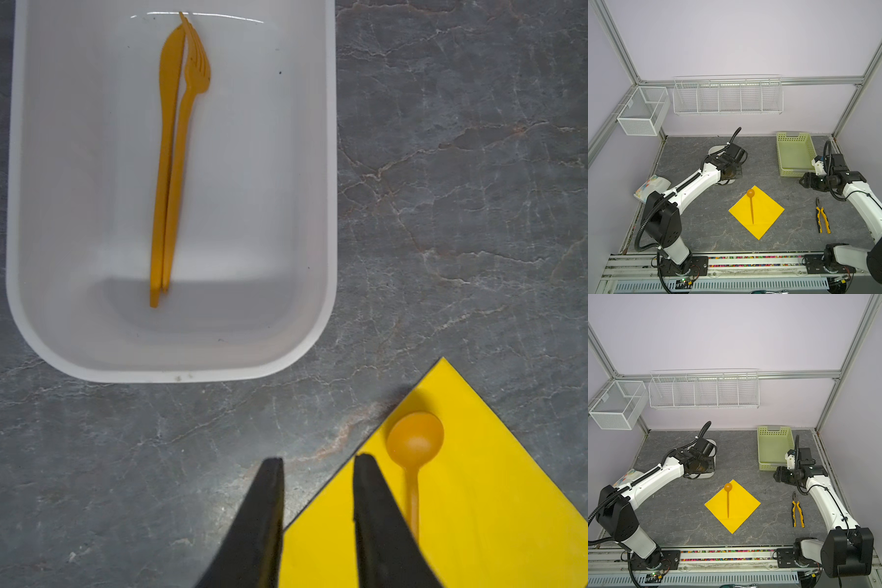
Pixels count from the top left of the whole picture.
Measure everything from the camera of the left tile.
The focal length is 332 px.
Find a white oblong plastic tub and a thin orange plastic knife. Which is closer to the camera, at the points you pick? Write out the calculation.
White oblong plastic tub: at (50, 203), depth ≈ 18.2 cm
Thin orange plastic knife: at (164, 152), depth ≈ 23.0 cm
Depths: 18.2 < 23.0
Closer: white oblong plastic tub
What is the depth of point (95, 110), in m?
0.219
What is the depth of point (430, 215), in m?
0.256
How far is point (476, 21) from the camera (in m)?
0.268
